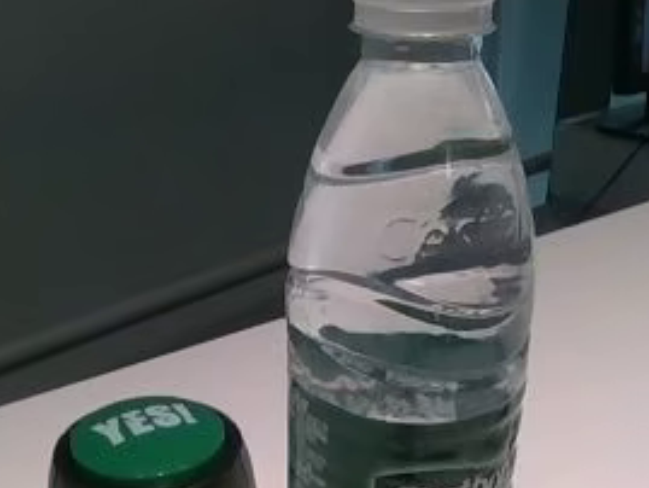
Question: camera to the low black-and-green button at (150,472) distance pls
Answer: ~0.344 meters

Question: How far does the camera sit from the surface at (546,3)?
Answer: ~1.377 meters

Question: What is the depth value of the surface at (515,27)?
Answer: ~1.421 meters

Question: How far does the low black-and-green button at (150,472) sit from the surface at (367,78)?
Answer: ~0.187 meters

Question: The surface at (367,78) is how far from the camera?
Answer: ~0.224 meters

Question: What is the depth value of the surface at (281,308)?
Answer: ~1.057 meters

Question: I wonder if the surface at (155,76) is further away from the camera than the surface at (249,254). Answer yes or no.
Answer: no

